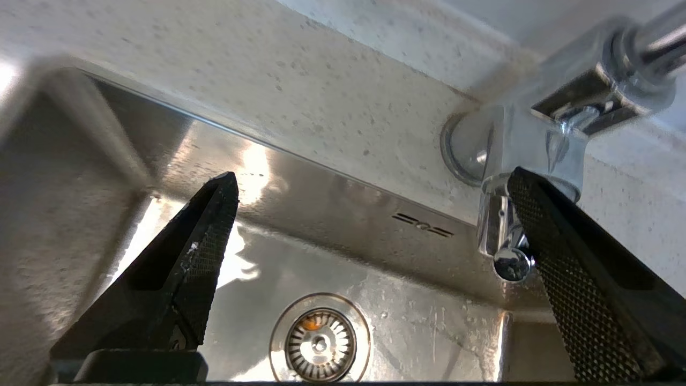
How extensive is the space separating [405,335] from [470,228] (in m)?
0.22

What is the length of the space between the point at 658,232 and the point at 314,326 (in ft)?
1.19

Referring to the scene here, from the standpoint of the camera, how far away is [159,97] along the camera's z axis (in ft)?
0.70

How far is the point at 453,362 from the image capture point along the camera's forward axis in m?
0.45

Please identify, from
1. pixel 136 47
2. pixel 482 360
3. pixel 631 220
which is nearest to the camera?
pixel 136 47

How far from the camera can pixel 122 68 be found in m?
0.21

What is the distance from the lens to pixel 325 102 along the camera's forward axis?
249mm

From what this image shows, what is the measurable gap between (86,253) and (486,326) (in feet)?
1.54

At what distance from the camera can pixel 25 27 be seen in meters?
0.19

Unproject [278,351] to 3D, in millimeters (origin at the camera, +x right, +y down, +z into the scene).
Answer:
(-72, 174, 389)

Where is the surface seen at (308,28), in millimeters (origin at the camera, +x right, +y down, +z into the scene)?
(-25, -124, 257)

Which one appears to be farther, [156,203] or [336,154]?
[156,203]

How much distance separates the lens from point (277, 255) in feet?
1.36

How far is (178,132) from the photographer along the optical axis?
9.65 inches

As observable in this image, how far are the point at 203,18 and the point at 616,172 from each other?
379mm

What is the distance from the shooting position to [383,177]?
25.3cm

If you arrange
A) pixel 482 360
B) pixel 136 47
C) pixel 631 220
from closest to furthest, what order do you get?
pixel 136 47 < pixel 631 220 < pixel 482 360

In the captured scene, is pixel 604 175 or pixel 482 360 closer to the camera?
pixel 604 175

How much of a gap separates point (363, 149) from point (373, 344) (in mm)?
273

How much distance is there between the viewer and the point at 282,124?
236 mm

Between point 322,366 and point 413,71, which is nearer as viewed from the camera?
point 413,71

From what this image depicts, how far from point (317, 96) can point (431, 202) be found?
0.375ft

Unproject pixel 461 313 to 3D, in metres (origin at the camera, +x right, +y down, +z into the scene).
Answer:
(0.158, 0.157, 0.465)
